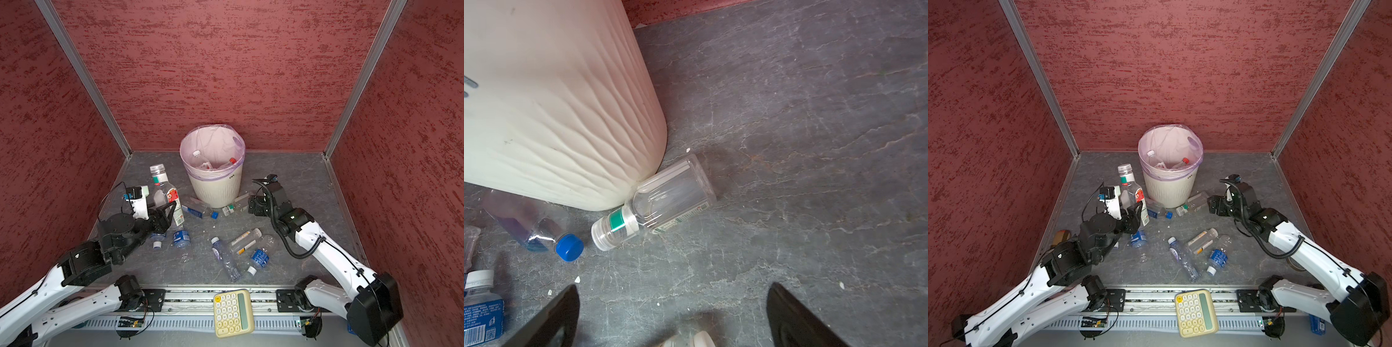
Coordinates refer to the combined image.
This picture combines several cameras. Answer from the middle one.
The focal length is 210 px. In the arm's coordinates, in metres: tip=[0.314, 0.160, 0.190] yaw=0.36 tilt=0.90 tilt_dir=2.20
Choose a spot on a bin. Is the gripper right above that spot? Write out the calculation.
Bin: pixel (521, 110)
Where the gripper would land: (714, 279)
Gap right in the image ≈ -0.086 m
Gap up in the image ≈ 0.097 m
Image right, in the arm's axes = (cos(yaw), sin(yaw)) = (cos(0.36), sin(0.36)) = (0.936, 0.352)
Image up, in the arm's axes = (-sin(yaw), cos(yaw)) = (-0.352, 0.936)
Move = gap right × image right + gap up × image up = -0.086 × (0.936, 0.352) + 0.097 × (-0.352, 0.936) = (-0.115, 0.061) m
Target = tip + move = (0.314, 0.160) + (-0.115, 0.061) = (0.199, 0.221) m
Distance to move = √((-0.115)² + 0.061²) = 0.130 m
Lined up (within 0.02 m)? 0.130 ≥ 0.02, so no
